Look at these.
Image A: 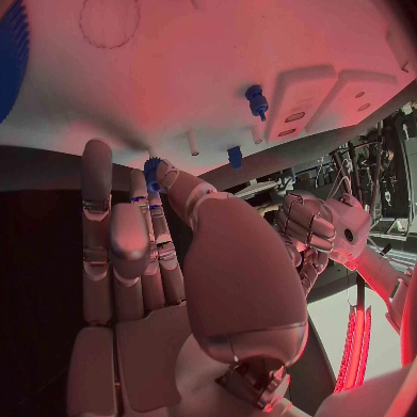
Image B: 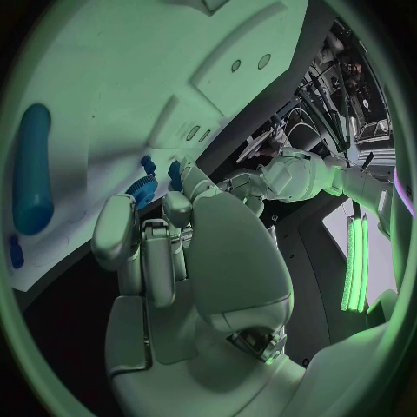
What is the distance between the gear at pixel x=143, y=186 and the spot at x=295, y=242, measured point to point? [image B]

2433 mm

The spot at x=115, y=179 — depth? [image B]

107 mm

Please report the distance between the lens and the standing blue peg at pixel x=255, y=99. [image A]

95 mm

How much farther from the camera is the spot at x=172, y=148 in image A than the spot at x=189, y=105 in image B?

50 mm

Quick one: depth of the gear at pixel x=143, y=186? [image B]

155 mm

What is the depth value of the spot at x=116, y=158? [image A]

118 mm

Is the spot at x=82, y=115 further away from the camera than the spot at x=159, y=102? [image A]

Nope

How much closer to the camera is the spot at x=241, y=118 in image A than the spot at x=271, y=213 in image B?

2556 mm

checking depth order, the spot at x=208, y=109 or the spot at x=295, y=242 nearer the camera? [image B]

The spot at x=208, y=109

